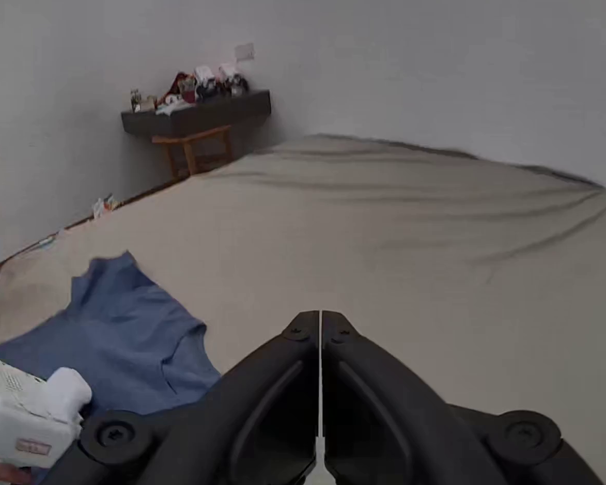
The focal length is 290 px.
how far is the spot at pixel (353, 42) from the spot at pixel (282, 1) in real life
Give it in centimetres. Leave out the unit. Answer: 49.7
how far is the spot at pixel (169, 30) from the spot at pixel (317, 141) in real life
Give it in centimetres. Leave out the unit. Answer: 162.0
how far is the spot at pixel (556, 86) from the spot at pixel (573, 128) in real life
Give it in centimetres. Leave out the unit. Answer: 16.5
